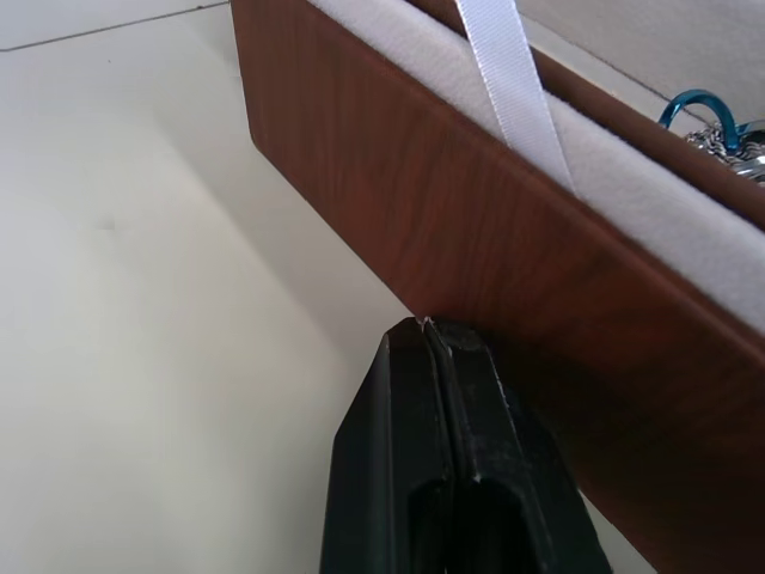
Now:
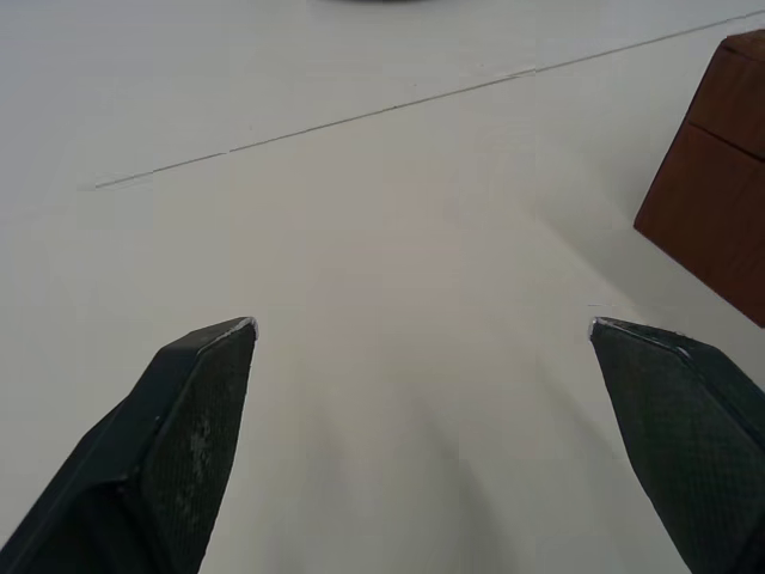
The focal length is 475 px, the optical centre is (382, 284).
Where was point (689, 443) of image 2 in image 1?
on the gripper
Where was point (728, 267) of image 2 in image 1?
[321, 185]
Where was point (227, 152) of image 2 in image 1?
out of view
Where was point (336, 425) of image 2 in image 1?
out of view
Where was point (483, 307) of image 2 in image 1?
out of view
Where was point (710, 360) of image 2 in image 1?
on the gripper
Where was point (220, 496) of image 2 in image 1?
on the gripper
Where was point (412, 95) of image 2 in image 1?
out of view
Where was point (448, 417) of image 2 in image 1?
out of view
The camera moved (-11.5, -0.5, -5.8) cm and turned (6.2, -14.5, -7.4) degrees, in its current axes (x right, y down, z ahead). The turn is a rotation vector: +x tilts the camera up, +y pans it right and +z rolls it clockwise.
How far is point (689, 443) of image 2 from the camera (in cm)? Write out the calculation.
Match in image 1: it moves with the camera, so can't triangulate
Depth by eye ~ 6.9 cm
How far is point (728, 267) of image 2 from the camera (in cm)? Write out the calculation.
Match in image 1: (321, 185)
Lens distortion: small
Without the rotation = (321, 185) rotated by (-6.2, 14.5, 7.4) degrees = (451, 238)
Disparity in x = 451 - 728 = -277 px
Pixels from centre = 451 - 382 = 69 px
Depth = (focal length * move right - pixels from centre * move ahead) / disparity = (475 * (-11.5) - 69 * (-5.8)) / (-277) = (-5462.5 - (-400.2)) / (-277) = -5062.3 / (-277) = 18.3 cm
